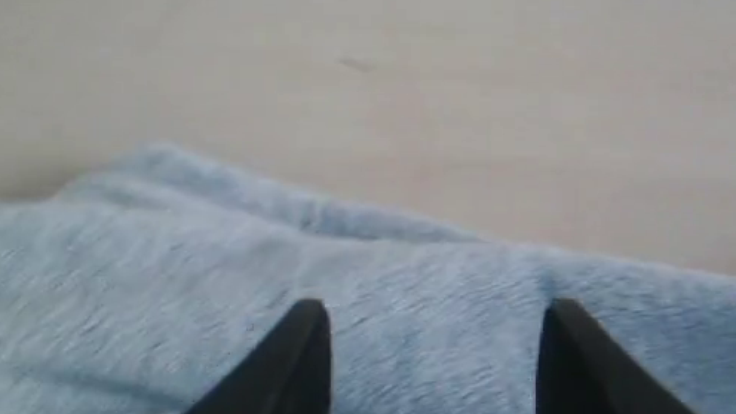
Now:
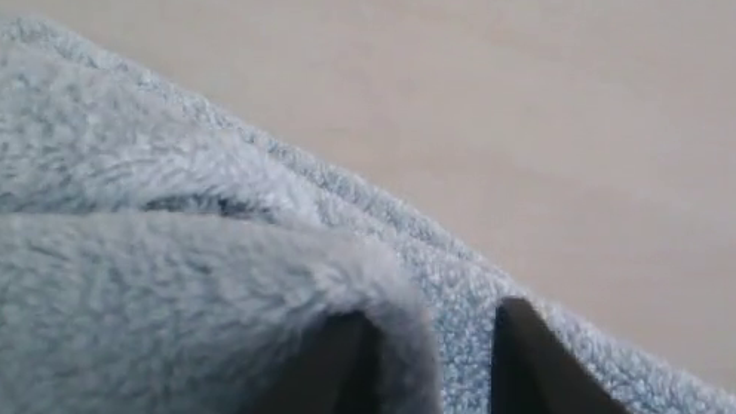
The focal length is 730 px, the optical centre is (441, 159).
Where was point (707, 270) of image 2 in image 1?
[666, 205]
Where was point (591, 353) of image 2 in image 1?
[590, 261]
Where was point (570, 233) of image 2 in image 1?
[566, 199]
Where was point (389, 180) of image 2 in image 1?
[437, 189]
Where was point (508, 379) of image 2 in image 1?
on the gripper
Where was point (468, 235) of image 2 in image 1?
[496, 213]
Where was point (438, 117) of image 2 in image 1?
[462, 145]
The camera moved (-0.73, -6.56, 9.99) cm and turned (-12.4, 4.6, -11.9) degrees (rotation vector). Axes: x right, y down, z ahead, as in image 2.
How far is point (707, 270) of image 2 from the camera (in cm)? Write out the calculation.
Same point in image 1: (666, 205)
Lens distortion: small
With the camera's turn undone = (666, 205) rotated by (12.4, -4.6, 11.9) degrees = (606, 87)
Parallax in y = 87 - 270 = -183 px
Pixels from centre = 87 - 159 = -72 px
Depth = (focal length * move down - pixels from centre * move ahead) / parallax = (730 * (-6.56) - (-72) * 9.99) / (-183) = (-4788.8 - (-719.28)) / (-183) = -4069.52 / (-183) = 22.2 cm
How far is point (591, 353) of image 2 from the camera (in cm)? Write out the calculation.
Same point in image 1: (590, 261)
Lens distortion: small
With the camera's turn undone = (590, 261) rotated by (12.4, -4.6, 11.9) degrees = (521, 125)
Parallax in y = 125 - 353 = -228 px
Pixels from centre = 125 - 159 = -34 px
Depth = (focal length * move down - pixels from centre * move ahead) / parallax = (730 * (-6.56) - (-34) * 9.99) / (-228) = (-4788.8 - (-339.66)) / (-228) = -4449.14 / (-228) = 19.5 cm
